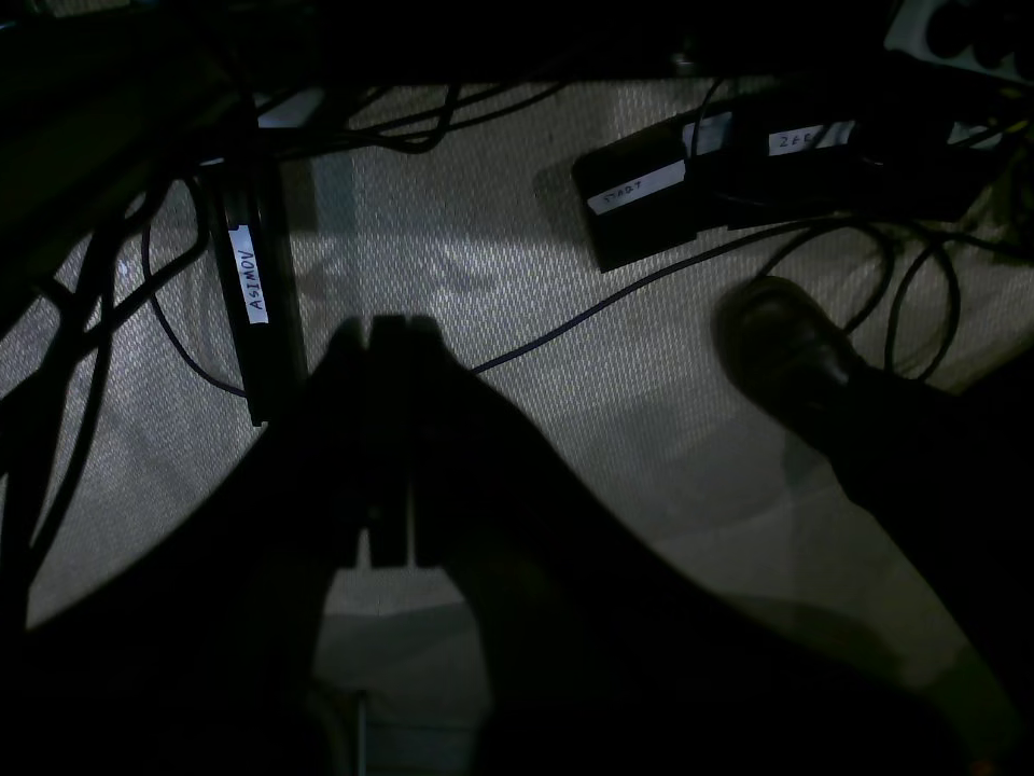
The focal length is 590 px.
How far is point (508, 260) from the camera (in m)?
0.569
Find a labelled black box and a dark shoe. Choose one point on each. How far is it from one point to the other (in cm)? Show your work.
Labelled black box: at (252, 292), depth ≈ 55.2 cm
Dark shoe: at (791, 344), depth ≈ 58.5 cm
Difference across the image ≈ 52.6 cm
Depth difference = 58.5 - 55.2 = 3.3 cm
Distance = √(difference across the image² + depth difference²) = √(52.6² + 3.3²) = 52.7 cm
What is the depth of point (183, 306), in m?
0.596
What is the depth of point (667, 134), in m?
0.495
